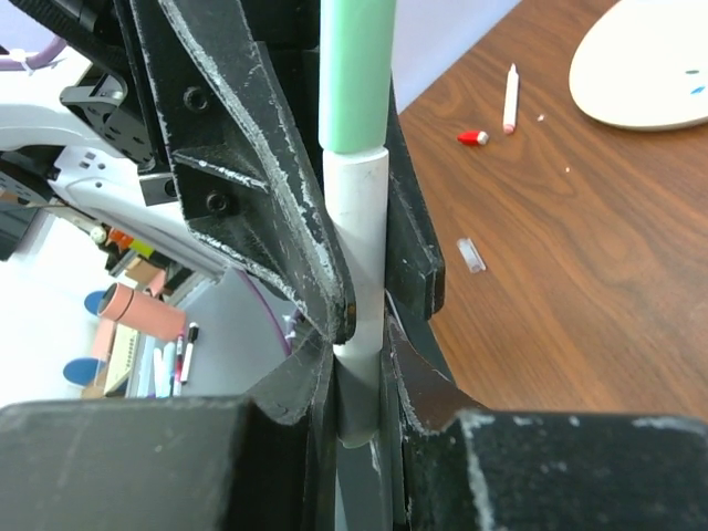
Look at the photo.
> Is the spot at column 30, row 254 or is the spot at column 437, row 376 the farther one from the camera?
spot at column 30, row 254
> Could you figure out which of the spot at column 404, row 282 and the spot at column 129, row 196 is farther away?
spot at column 129, row 196
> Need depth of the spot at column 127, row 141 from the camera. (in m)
0.240
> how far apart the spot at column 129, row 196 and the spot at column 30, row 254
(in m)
2.651
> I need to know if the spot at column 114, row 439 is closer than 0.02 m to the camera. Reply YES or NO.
NO.
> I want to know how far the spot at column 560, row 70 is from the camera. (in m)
0.483
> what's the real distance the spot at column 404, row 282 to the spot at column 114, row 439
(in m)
0.065
